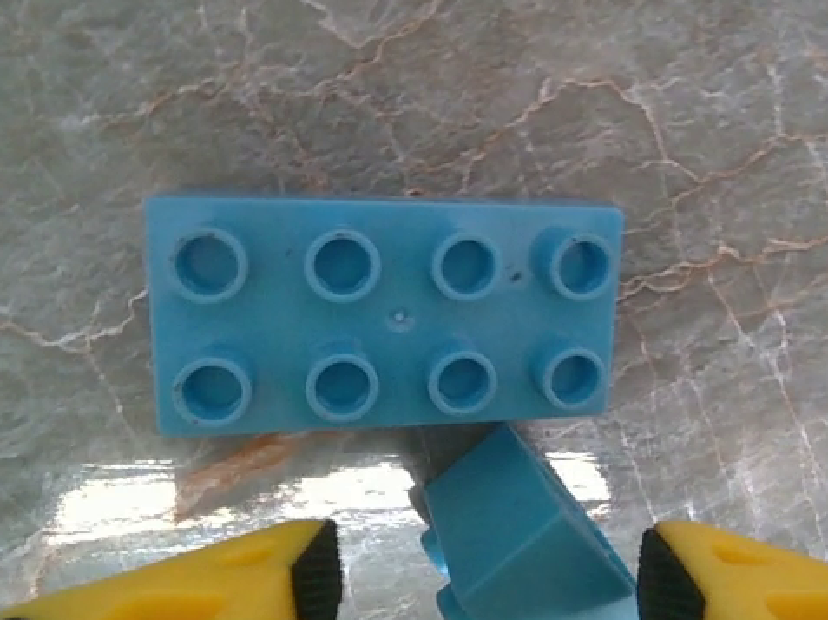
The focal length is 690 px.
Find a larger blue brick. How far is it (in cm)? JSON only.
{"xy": [306, 315], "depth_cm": 9.0}
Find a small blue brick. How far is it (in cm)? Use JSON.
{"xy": [542, 586], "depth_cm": 9.5}
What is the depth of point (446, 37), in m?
0.105
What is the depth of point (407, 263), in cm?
9.1
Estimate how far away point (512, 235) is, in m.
0.094
